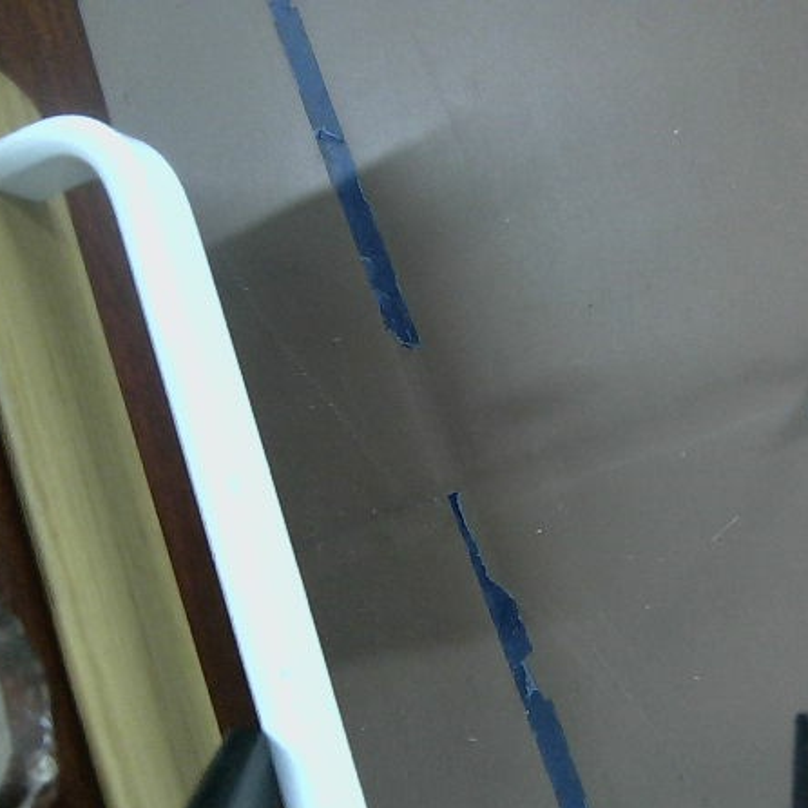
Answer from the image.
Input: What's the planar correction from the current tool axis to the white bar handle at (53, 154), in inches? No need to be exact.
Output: Left: 4 in / up: 4 in.
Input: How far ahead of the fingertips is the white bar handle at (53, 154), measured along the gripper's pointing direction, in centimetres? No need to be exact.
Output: Roughly 1 cm.
